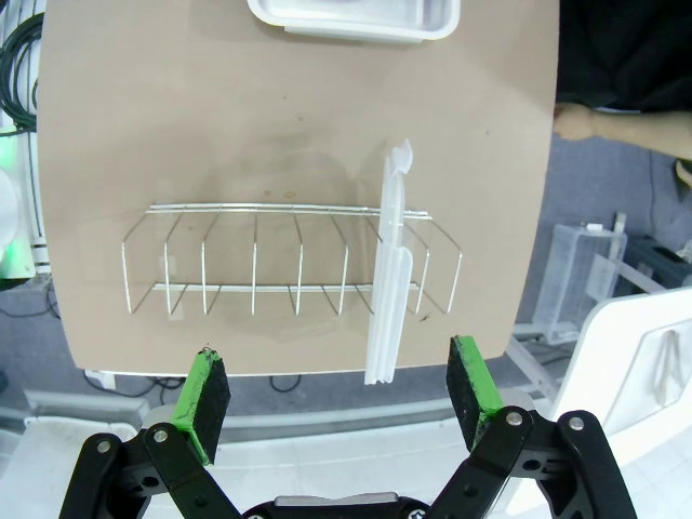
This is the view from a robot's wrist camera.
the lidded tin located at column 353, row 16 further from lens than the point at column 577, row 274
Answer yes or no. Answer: No
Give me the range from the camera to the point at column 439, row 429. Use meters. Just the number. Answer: 1.75
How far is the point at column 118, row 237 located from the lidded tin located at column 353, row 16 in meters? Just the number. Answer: 0.34
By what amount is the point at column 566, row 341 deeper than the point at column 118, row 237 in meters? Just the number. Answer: 1.33
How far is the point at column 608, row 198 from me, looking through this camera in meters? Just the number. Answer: 1.51
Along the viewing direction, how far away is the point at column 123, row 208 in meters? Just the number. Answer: 0.37
